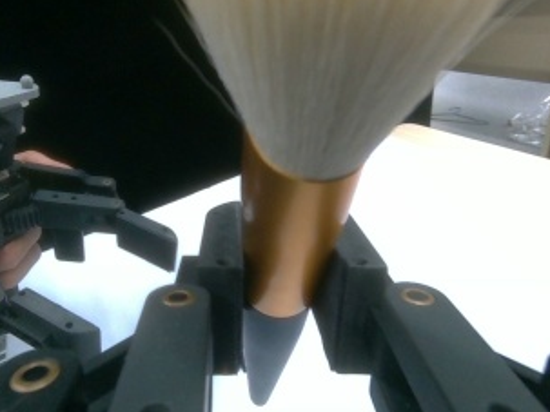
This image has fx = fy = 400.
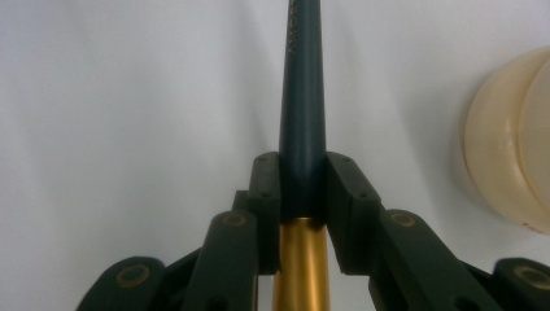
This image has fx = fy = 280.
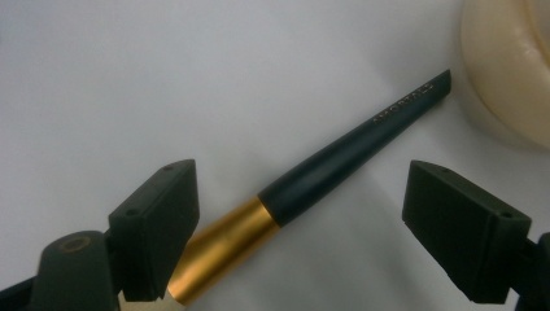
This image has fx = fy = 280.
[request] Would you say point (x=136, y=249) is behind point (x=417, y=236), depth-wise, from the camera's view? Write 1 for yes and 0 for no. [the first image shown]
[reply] 0
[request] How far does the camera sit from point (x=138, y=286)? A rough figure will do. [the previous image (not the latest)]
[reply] Point (x=138, y=286) sits about 2 inches away.
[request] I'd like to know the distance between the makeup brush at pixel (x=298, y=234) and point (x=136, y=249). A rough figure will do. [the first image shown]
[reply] That's roughly 7 inches.
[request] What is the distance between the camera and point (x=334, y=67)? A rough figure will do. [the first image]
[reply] About 2 inches from the camera.
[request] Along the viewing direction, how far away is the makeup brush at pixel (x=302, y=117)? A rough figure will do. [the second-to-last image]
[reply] The camera is 3 inches from the makeup brush at pixel (x=302, y=117).
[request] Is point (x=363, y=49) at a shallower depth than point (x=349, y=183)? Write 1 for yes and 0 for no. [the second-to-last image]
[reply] 0
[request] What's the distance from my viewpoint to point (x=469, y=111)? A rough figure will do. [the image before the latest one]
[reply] About 6 inches from the camera.
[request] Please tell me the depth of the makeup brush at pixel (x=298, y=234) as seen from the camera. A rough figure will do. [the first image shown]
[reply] It's about 3 inches away.
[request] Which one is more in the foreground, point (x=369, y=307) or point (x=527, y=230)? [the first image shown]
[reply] Point (x=369, y=307) is in front.
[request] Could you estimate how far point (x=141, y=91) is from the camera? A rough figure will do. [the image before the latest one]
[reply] Approximately 6 inches.
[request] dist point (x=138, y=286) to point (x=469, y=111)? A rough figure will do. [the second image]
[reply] It's about 7 inches.
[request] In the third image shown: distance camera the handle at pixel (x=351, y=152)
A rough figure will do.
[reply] Estimated at 4 inches.
